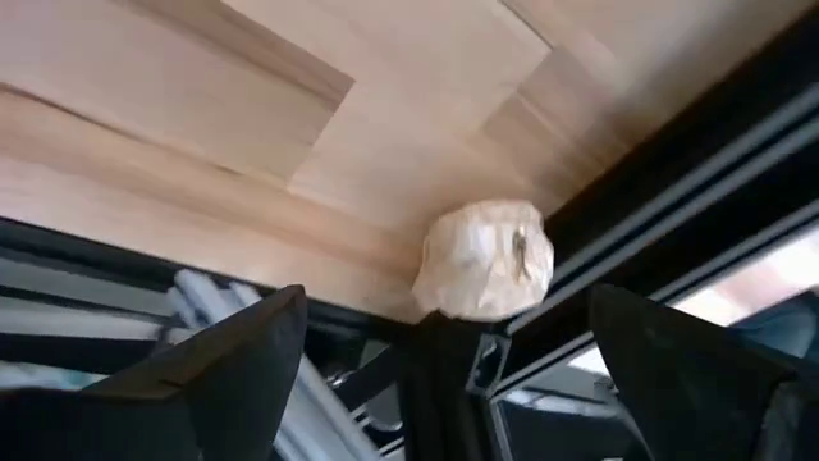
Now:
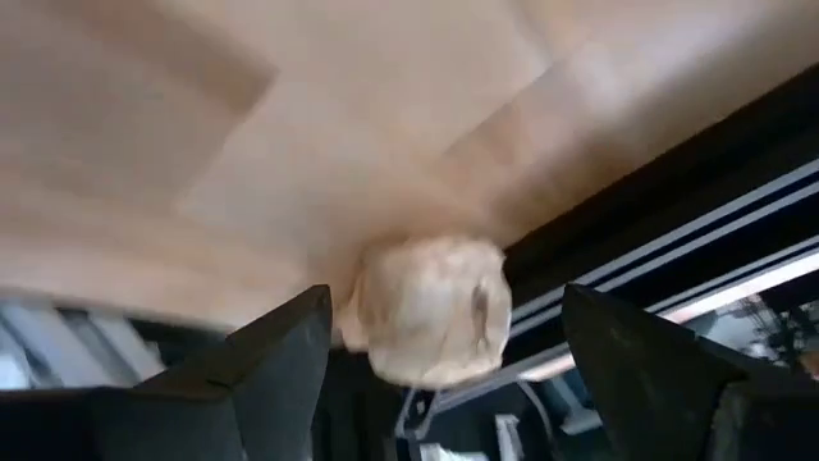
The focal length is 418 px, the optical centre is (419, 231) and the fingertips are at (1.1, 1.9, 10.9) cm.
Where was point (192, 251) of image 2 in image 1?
[302, 226]
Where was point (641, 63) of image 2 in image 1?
[631, 43]
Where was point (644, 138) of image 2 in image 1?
[656, 102]
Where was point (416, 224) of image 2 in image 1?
[470, 192]
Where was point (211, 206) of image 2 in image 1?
[315, 187]
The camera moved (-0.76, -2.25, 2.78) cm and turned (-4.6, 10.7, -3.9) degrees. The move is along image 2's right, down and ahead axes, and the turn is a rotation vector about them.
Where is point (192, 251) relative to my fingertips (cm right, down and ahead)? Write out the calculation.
Same point in image 1: (302, 226)
Lens distortion: small
Corrected for the turn = (302, 226) rotated by (4.6, -10.7, 3.9) degrees = (213, 179)
Shift in y = 179 - 251 = -72 px
Pixels from centre = 179 - 231 = -52 px
Depth = (focal length * move down - pixels from centre * move ahead) / shift = (418 * (-2.25) - (-52) * 2.78) / (-72) = (-940.5 - (-144.56)) / (-72) = -795.94 / (-72) = 11.1 cm
Right of the camera = (x - centre x) * depth / focal length = (192 - 419) * 11.1 / 418 = -6.0 cm
Down from the camera = (y - centre y) * depth / focal length = (251 - 231) * 11.1 / 418 = 0.5 cm
From the fingertips = (right, down, depth) - fingertips = (-6.0, 0.5, 11.1) - (1.1, 1.9, 10.9) = (-7.1, -1.4, 0.2) cm
If I closed now, would that point be between the fingertips? no
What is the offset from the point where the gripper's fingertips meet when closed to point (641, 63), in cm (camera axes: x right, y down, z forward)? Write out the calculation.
Same point in image 1: (631, 43)
Lens distortion: small
Corrected for the turn = (631, 43) rotated by (4.6, -10.7, 3.9) degrees = (559, 29)
Shift in x = 559 - 641 = -82 px
Pixels from centre = 559 - 419 = 140 px
Depth = (focal length * move right - pixels from centre * move ahead) / shift = (418 * (-0.76) - 140 * 2.78) / (-82) = (-317.68 - 389.2) / (-82) = -706.88 / (-82) = 8.6 cm
Right of the camera = (x - centre x) * depth / focal length = (641 - 419) * 8.6 / 418 = 4.6 cm
Down from the camera = (y - centre y) * depth / focal length = (63 - 231) * 8.6 / 418 = -3.5 cm
From the fingertips = (right, down, depth) - fingertips = (4.6, -3.5, 8.6) - (1.1, 1.9, 10.9) = (3.5, -5.4, -2.3) cm
If I closed now, would that point be between the fingertips? no
